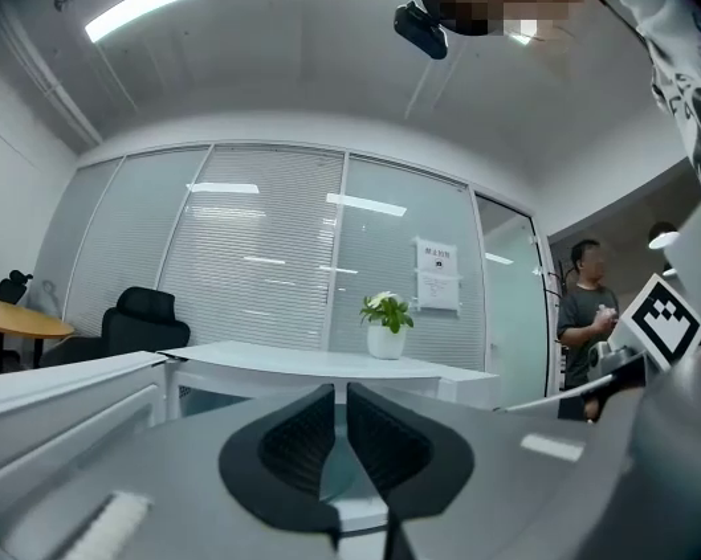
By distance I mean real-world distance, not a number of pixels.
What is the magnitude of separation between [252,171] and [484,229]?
194.3cm

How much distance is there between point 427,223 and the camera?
138.6 centimetres

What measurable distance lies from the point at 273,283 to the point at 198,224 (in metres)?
0.67

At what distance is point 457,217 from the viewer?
4.811 feet

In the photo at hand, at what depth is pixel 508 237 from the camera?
165.9 centimetres

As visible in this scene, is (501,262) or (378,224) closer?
(378,224)

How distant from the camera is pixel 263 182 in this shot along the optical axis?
123.5cm

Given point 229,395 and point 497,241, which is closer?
point 229,395

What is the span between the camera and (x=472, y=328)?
124.7cm

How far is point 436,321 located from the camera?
1.21 m

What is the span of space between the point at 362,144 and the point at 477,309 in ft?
5.09

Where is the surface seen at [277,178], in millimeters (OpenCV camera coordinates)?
(-501, -717, 1262)

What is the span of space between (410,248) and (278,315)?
0.93 meters

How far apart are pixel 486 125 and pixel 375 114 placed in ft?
4.23

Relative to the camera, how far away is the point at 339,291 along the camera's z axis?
113.4cm

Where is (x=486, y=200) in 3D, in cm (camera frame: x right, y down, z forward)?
(132.9, -78.1, 168.0)

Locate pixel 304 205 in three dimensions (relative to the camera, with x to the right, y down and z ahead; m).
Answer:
(-0.298, -0.485, 1.237)

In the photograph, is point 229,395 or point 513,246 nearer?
point 229,395

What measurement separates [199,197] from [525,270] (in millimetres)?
2839

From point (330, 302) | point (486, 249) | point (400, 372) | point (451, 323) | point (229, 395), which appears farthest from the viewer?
point (486, 249)

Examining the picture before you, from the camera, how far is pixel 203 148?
4.010 feet

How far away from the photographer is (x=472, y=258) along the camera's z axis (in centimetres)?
139.3

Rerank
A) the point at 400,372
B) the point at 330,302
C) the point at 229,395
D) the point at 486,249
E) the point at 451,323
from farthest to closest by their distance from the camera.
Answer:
1. the point at 486,249
2. the point at 451,323
3. the point at 330,302
4. the point at 400,372
5. the point at 229,395
